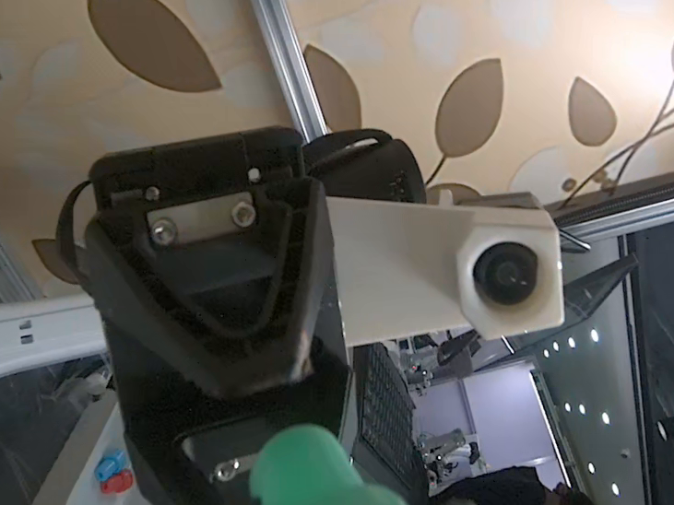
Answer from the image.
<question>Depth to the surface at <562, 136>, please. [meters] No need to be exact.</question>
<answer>0.67 meters.</answer>
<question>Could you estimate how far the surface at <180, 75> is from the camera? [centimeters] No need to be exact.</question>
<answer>65 centimeters.</answer>
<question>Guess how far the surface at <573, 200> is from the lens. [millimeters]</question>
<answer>713 millimeters.</answer>
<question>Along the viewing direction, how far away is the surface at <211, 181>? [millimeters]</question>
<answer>195 millimeters.</answer>
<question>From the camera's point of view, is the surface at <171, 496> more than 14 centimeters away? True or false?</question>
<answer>True.</answer>
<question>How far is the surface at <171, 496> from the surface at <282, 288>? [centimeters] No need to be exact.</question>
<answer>7 centimeters.</answer>
